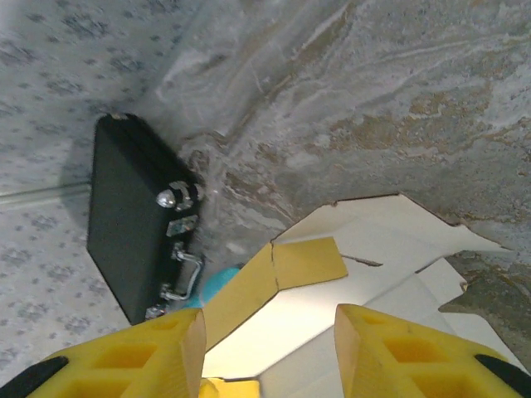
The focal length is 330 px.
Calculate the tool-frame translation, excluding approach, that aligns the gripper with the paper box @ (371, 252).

0.057 metres to the right; 0.031 metres down

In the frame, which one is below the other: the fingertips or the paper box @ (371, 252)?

The fingertips

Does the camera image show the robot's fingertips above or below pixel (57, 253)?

Below

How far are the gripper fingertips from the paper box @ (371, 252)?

Approximately 0.103 metres

